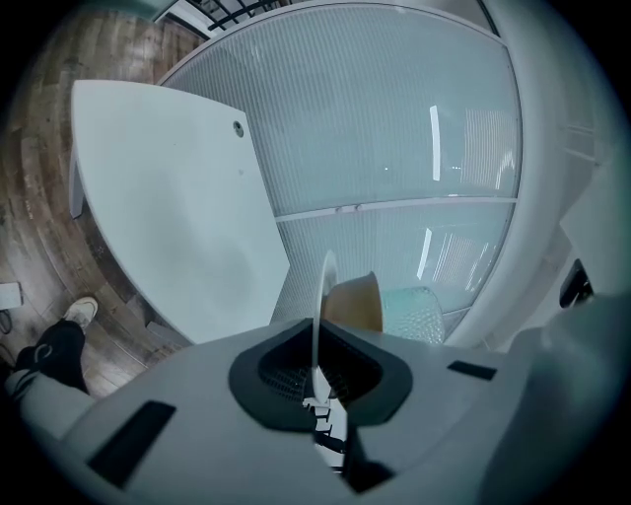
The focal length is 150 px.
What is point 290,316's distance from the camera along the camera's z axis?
1.236 metres

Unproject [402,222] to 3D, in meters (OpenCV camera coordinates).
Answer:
(0.464, -0.154, 0.727)

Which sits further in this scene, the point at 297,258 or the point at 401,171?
the point at 297,258

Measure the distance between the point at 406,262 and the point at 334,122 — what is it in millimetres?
866

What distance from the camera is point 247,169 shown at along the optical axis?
1.603 ft

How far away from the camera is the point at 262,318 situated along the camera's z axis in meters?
0.510

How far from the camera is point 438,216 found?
68.1 centimetres

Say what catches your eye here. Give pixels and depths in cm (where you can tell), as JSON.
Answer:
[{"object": "tan bowl", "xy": [354, 302], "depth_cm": 11.1}, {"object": "table", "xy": [167, 196]}, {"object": "plate", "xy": [322, 287]}]

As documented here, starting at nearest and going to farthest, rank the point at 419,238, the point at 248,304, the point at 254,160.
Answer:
1. the point at 248,304
2. the point at 254,160
3. the point at 419,238

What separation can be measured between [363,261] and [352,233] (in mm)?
207

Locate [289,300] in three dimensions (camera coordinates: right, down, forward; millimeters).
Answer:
(-211, 385, 1117)

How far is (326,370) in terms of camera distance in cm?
9.1

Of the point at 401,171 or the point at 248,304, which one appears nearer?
the point at 248,304

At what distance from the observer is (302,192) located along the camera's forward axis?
27.53 inches

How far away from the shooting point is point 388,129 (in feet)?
1.639

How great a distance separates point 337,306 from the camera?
11.3 centimetres

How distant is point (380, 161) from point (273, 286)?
74.0cm
